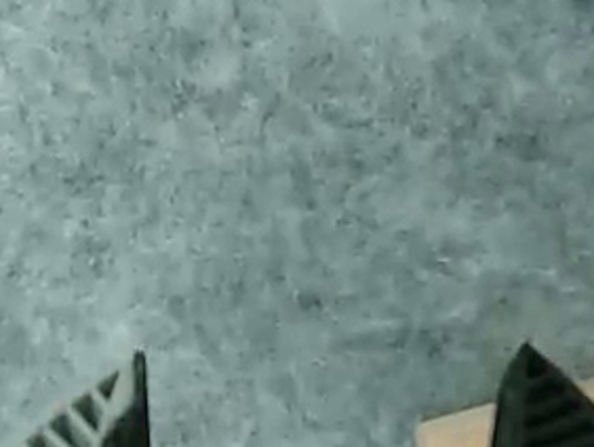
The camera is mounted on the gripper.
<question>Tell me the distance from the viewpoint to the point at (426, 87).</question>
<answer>about 16.2 cm</answer>
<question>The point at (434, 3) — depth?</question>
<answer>about 16.2 cm</answer>
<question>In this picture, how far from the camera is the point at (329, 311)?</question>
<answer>about 16.1 cm</answer>
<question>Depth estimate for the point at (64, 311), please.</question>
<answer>about 15.5 cm</answer>
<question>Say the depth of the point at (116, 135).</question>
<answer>about 15.4 cm</answer>
